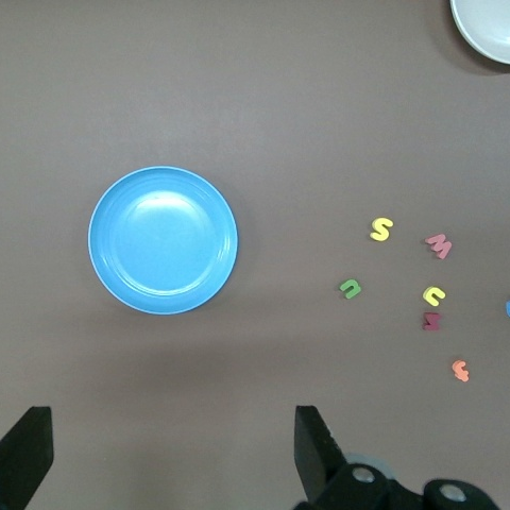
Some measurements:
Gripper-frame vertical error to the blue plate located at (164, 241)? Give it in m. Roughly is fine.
0.05 metres up

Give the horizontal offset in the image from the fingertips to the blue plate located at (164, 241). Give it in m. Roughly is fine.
0.04 metres to the left

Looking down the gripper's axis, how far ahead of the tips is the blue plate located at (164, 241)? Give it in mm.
405 millimetres

